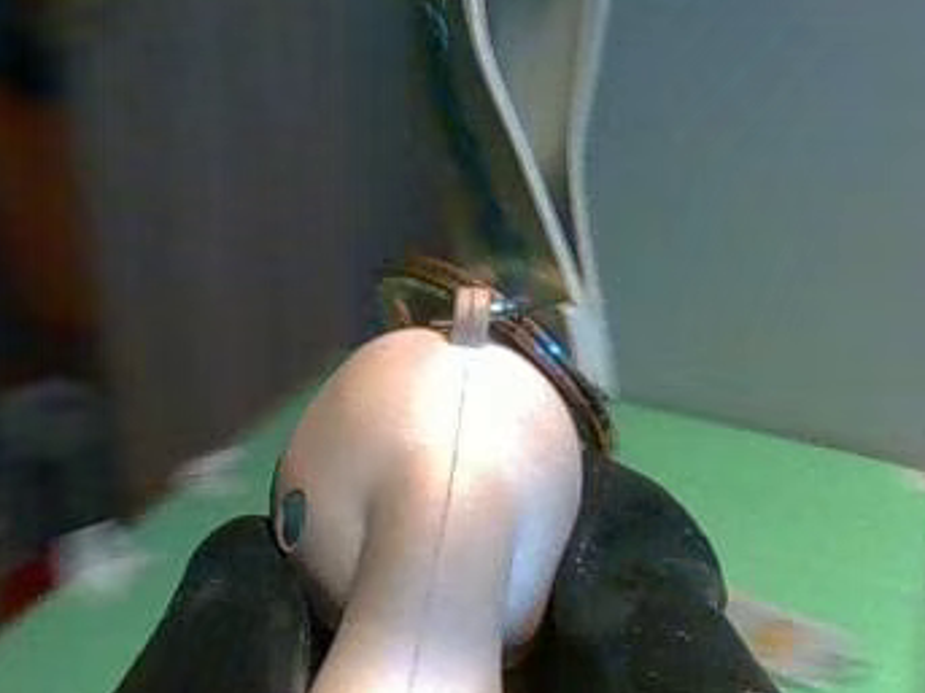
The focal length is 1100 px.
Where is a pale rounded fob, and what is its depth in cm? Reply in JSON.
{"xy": [422, 567], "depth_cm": 7.6}
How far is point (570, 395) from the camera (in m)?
0.091
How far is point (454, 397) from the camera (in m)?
0.081
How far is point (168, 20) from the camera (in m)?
0.896
